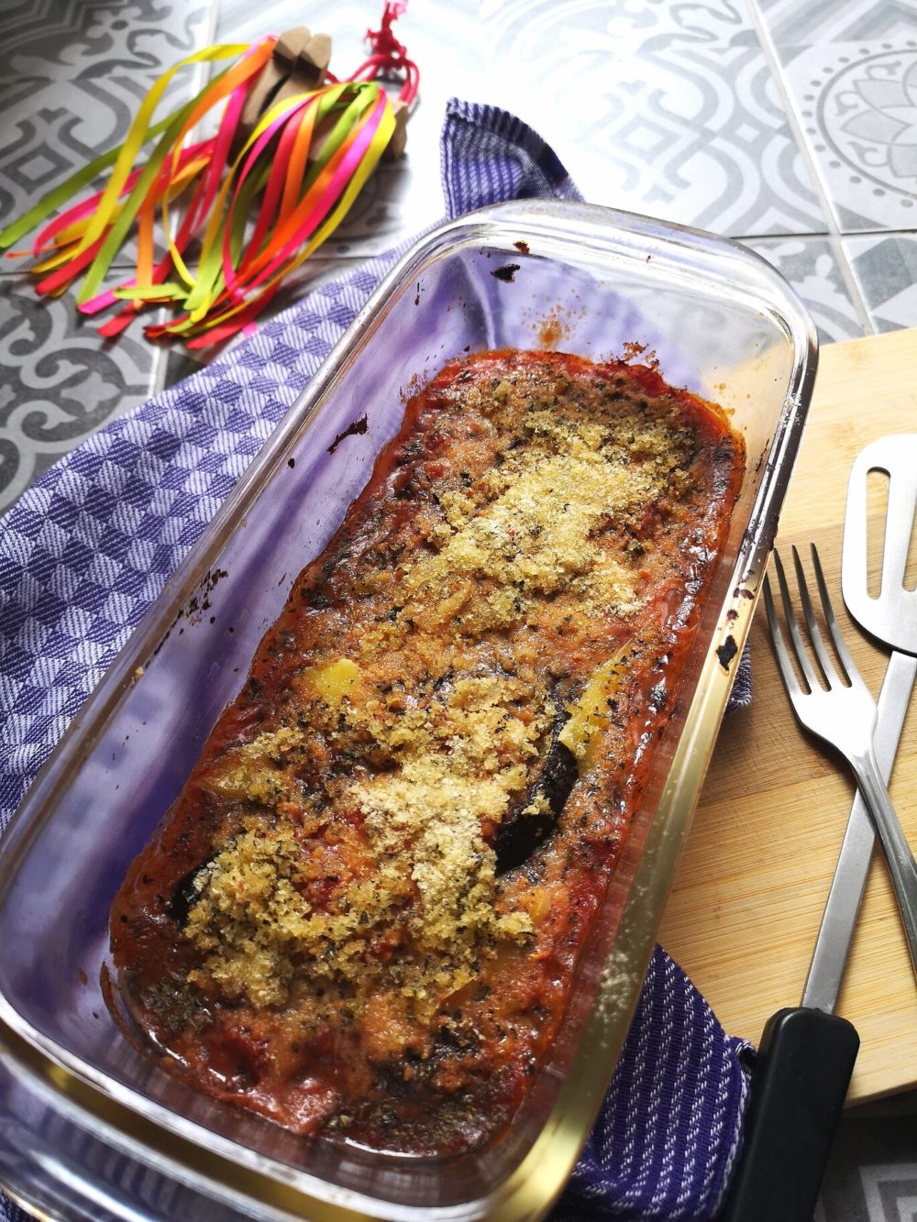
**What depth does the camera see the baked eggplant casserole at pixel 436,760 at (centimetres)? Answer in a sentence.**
In this image, the depth of the baked eggplant casserole at pixel 436,760 is roughly 40.4 centimetres.

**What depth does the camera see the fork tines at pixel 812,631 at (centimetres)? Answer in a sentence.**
In this image, the depth of the fork tines at pixel 812,631 is roughly 44.3 centimetres.

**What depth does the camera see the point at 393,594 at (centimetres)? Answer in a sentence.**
In this image, the depth of the point at 393,594 is roughly 42.9 centimetres.

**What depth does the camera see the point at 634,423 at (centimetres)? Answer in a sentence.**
In this image, the depth of the point at 634,423 is roughly 45.0 centimetres.

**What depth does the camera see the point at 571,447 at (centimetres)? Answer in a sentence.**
In this image, the depth of the point at 571,447 is roughly 44.8 centimetres.

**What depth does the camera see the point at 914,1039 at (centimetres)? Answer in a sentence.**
In this image, the depth of the point at 914,1039 is roughly 40.2 centimetres.

